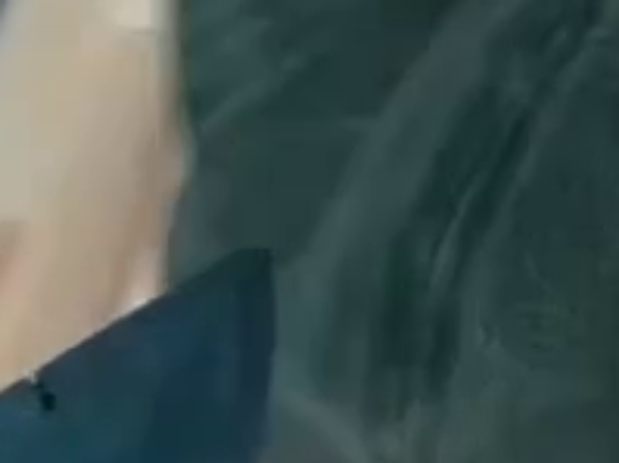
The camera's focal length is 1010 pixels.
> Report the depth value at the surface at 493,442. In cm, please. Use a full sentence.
The camera sees the surface at 493,442 at a depth of 12.1 cm.
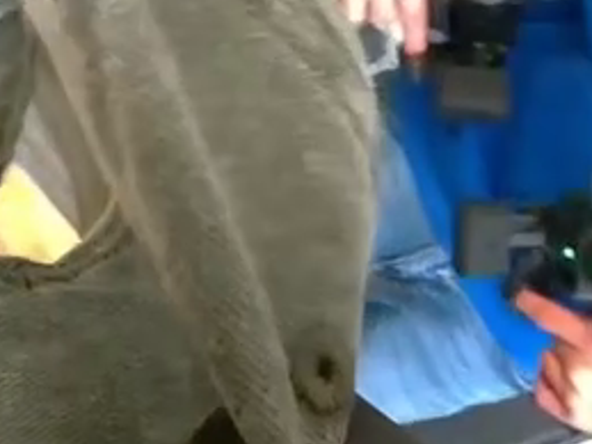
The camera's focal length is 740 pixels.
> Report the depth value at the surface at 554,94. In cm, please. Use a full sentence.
The camera sees the surface at 554,94 at a depth of 66.4 cm.
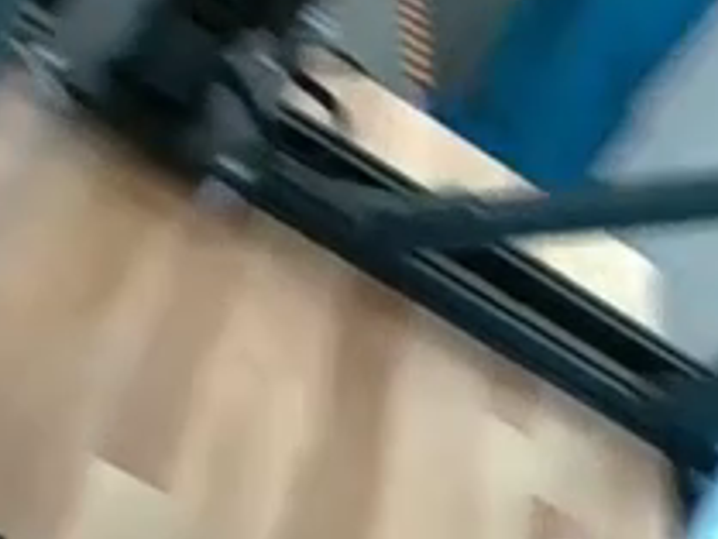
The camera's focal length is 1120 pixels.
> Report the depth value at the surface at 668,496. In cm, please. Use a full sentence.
The camera sees the surface at 668,496 at a depth of 65.5 cm.
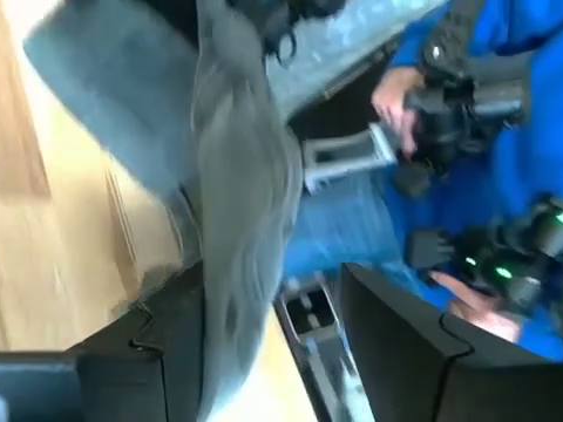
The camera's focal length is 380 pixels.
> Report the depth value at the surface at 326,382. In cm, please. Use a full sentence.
The camera sees the surface at 326,382 at a depth of 34.3 cm.
